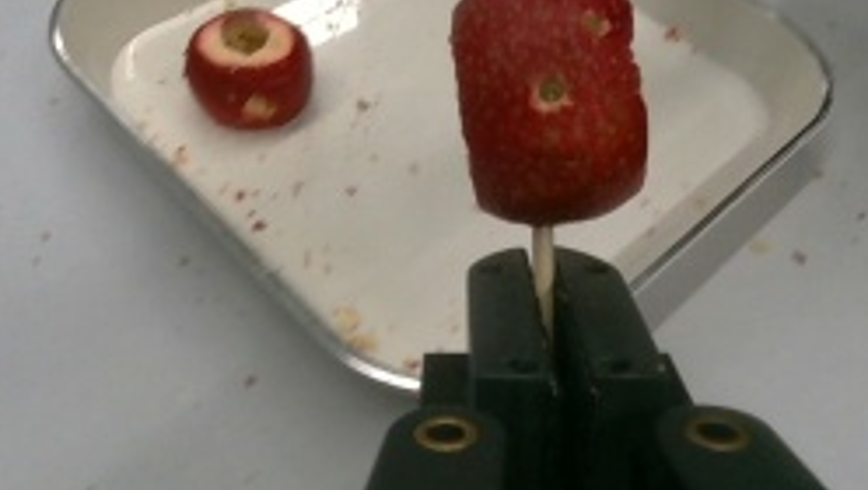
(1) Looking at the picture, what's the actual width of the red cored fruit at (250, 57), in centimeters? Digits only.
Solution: 3
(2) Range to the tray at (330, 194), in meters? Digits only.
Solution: 0.17
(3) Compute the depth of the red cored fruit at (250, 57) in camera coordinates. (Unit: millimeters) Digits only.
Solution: 170
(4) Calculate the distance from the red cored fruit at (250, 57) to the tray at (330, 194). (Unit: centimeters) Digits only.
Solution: 4
